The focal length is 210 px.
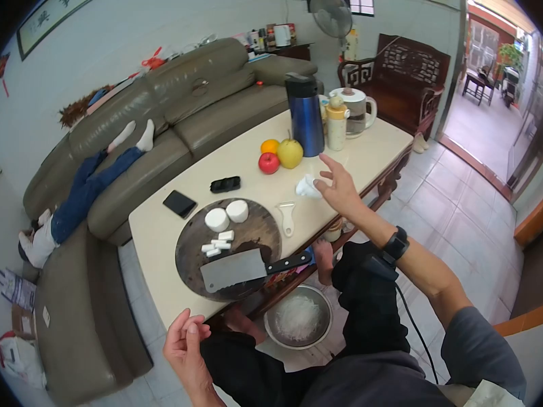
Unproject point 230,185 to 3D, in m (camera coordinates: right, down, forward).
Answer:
(-0.143, -0.065, 0.724)

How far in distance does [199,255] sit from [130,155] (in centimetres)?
101.3

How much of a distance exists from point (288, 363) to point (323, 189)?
2.665 ft

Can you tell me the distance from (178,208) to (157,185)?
514 mm

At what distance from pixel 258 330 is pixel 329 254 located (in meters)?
0.43

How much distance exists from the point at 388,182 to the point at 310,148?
555 millimetres

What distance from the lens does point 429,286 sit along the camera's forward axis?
0.859 ft

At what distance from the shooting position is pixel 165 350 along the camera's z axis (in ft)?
0.75

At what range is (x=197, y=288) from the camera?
0.49 meters

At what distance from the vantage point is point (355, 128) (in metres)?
0.77

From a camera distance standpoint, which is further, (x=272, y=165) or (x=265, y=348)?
(x=265, y=348)

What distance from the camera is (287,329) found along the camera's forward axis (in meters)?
0.80

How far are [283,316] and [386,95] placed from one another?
1.62 meters

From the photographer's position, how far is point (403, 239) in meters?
0.30

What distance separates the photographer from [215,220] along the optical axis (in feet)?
1.83

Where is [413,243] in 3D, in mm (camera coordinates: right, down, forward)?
(244, 66, 295)

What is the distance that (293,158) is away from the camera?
70.8 cm

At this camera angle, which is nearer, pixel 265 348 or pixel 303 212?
pixel 303 212

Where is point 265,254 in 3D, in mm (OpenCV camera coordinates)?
(-16, 128, 515)

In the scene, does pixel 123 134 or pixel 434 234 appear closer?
pixel 434 234

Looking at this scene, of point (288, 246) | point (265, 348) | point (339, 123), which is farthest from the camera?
point (265, 348)

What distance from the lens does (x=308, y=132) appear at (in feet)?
2.28

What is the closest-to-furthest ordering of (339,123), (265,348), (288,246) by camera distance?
1. (288,246)
2. (339,123)
3. (265,348)
